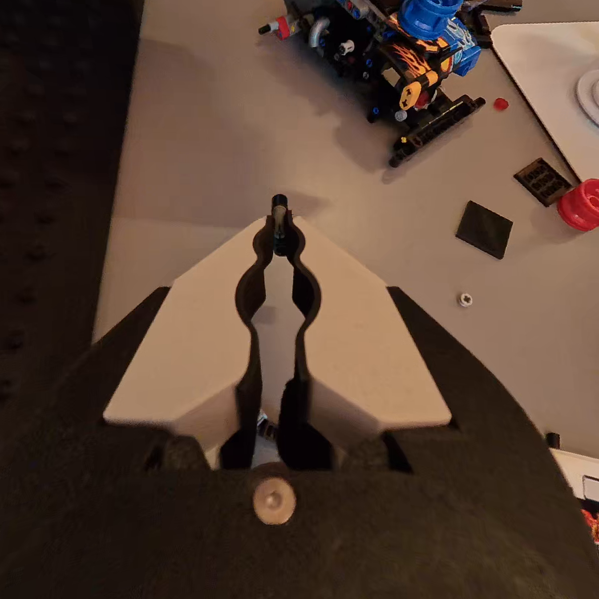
In this picture, how far from the camera is the red wheel hub near column 590, row 204?
[A] 156 millimetres [B] 379 millimetres [C] 243 millimetres
=> [C]
Which would the camera see as farther away: the table near column 221, row 112 or the surface at column 50, row 289?
[A] the table near column 221, row 112 [B] the surface at column 50, row 289
=> [A]
I need to know which of the surface at column 478, row 103 and the surface at column 55, row 281 is farther from the camera.
[A] the surface at column 55, row 281 [B] the surface at column 478, row 103
=> [B]
What is the depth value of the surface at column 104, row 127?
[A] 203 millimetres [B] 113 millimetres [C] 62 millimetres
=> [A]
Report the depth value at the surface at column 201, row 147.
[A] 738 millimetres [B] 410 millimetres [C] 228 millimetres [D] 1328 millimetres
=> [C]
